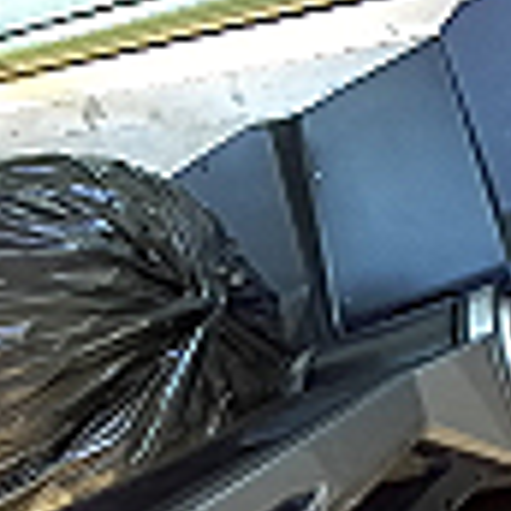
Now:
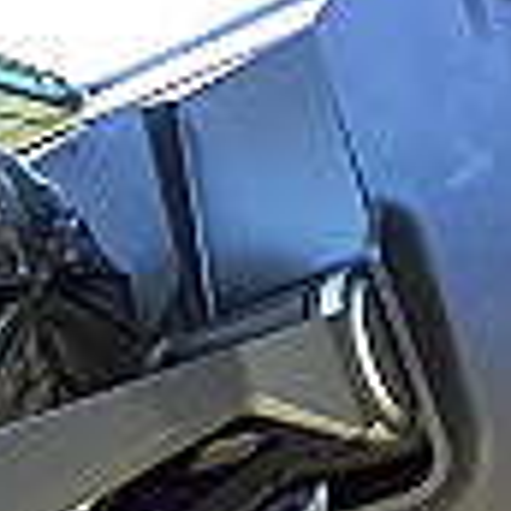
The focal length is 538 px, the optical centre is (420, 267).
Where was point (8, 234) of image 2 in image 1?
[193, 262]
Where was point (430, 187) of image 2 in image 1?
out of view
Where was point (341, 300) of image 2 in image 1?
[490, 321]
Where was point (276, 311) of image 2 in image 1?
[415, 329]
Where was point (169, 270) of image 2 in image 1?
[299, 283]
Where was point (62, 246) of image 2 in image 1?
[228, 269]
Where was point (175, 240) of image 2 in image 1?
[303, 253]
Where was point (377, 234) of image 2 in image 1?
out of view
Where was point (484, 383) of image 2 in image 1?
out of view
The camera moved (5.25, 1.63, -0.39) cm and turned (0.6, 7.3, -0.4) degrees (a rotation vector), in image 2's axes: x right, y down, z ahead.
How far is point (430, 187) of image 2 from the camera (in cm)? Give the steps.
Match in image 1: out of view, so can't triangulate
Estimated depth ≈ 41.0 cm
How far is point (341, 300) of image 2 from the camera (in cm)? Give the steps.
Match in image 1: (490, 321)
Lens distortion: small
With the camera's turn undone = (490, 321) rotated by (-0.6, -7.3, 0.4) degrees = (421, 326)
Parallax in x = 421 - 341 = 80 px
Pixels from centre = 421 - 420 = 1 px
Depth = (focal length · move right - pixels from centre · move ahead) / parallax = (538 · 5.25 - 1 · (-0.39)) / 80 = (2824.5 - (-0.39)) / 80 = 2824.89 / 80 = 35.3 cm
